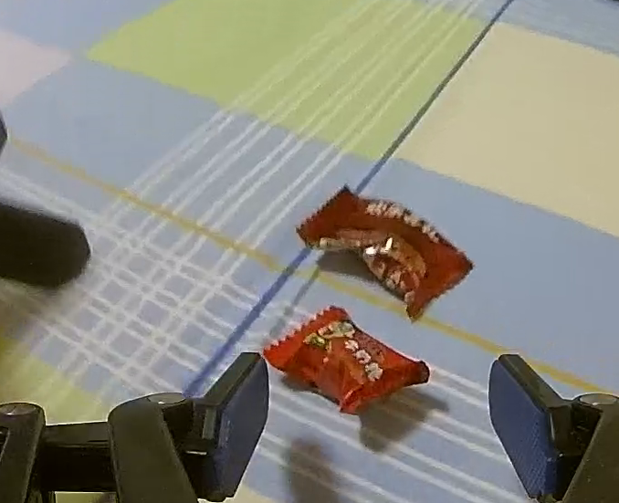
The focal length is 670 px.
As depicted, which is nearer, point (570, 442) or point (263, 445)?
point (570, 442)

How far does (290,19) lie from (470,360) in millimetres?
236

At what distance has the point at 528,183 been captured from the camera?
25.9 cm

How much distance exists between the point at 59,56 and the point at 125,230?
0.148 m

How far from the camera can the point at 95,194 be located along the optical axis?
260mm

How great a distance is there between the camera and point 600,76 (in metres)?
0.319

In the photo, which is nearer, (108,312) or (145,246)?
(108,312)

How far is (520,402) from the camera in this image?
0.111m

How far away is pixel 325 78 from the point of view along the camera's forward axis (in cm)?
31.8

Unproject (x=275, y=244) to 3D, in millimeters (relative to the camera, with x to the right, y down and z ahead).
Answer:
(-12, -2, 241)

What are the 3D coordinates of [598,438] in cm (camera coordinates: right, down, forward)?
(3.7, 2.5, 8.1)

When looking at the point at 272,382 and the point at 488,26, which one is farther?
the point at 488,26

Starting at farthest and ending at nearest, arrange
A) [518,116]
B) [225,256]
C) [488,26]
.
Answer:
[488,26]
[518,116]
[225,256]

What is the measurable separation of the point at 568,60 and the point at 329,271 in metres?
0.194

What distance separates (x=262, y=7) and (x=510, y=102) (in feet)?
0.511

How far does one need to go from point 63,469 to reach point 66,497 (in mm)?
85

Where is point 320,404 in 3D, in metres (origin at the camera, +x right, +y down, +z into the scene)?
(0.003, 0.044, 0.192)

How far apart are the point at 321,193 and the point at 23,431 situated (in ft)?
0.609

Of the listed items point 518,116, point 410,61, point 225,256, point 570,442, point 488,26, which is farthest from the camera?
point 488,26

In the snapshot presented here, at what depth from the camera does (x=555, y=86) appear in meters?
0.311

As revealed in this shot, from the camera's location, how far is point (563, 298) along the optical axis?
8.50 inches

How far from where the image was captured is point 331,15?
36.6cm

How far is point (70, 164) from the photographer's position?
274mm
